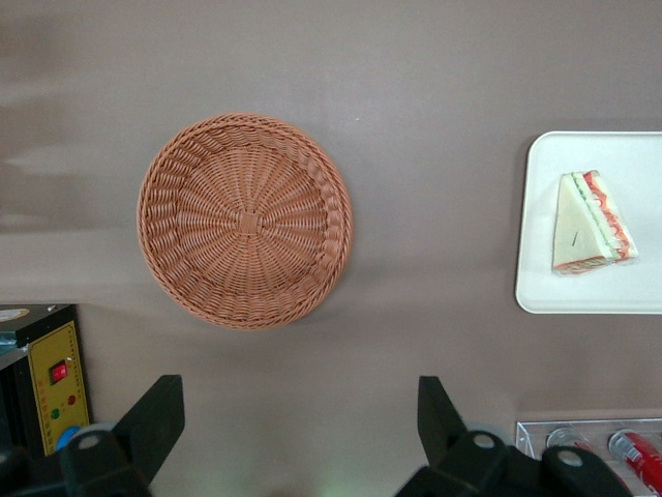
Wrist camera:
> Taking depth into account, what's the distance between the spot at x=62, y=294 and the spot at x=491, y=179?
Approx. 67.0 centimetres.
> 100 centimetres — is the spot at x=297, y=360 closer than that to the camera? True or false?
True.
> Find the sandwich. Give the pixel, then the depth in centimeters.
x=592, y=223, 51.0 centimetres
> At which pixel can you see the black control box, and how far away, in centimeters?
x=47, y=377, 55.1 centimetres
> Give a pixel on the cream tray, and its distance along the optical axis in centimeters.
x=641, y=296, 60.5 centimetres
